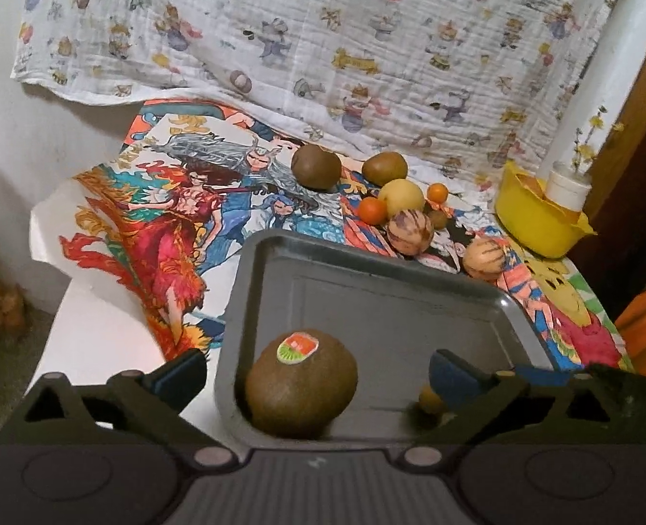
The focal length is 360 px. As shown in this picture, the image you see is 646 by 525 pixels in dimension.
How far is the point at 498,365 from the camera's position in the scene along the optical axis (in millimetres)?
296

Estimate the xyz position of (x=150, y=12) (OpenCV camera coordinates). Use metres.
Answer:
(-0.250, -0.368, 0.384)

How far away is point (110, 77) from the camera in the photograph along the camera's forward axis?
1.391 feet

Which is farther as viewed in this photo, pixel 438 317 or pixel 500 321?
pixel 500 321

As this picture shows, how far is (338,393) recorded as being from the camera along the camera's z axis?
175 mm

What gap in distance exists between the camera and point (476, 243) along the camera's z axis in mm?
402

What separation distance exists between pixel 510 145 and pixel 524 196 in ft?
0.469

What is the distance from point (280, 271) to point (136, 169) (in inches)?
6.92

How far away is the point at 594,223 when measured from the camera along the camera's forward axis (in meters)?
0.562

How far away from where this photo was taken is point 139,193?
28.3 cm

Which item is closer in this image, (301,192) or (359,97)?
(301,192)

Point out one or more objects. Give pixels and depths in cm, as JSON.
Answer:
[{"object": "large brown kiwi", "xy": [301, 383], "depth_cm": 16.9}, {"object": "colourful cartoon cloth", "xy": [180, 219], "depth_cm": 28.7}, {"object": "metal tray", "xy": [391, 302], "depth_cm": 31.6}, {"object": "yellow pear", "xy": [401, 198], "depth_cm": 41.2}, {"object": "yellow bowl", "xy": [540, 216], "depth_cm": 50.8}]

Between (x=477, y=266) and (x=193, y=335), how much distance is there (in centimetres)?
32.2

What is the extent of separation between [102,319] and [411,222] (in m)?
0.300

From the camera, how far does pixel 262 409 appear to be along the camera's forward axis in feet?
0.554

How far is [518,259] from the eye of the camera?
44.1 cm

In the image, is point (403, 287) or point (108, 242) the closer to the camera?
point (108, 242)

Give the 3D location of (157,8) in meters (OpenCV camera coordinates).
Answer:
(-0.239, -0.370, 0.381)
